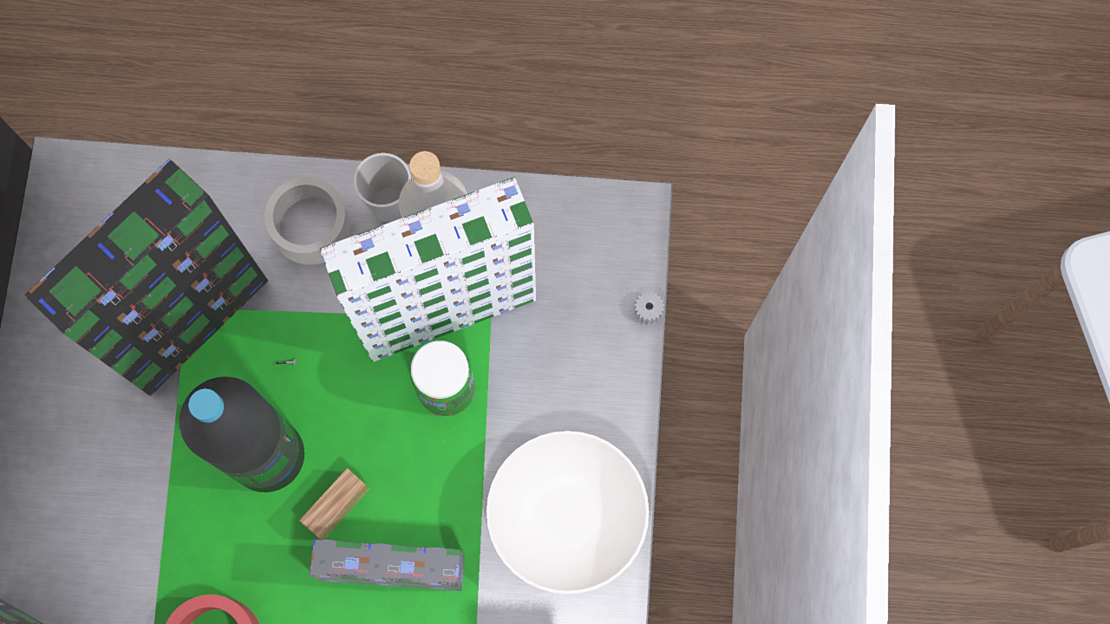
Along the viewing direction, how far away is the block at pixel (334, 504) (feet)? 5.2 feet
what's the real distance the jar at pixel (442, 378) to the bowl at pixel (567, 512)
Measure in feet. 0.7 feet
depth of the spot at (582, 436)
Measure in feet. 5.2 feet
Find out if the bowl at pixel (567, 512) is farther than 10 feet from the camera no
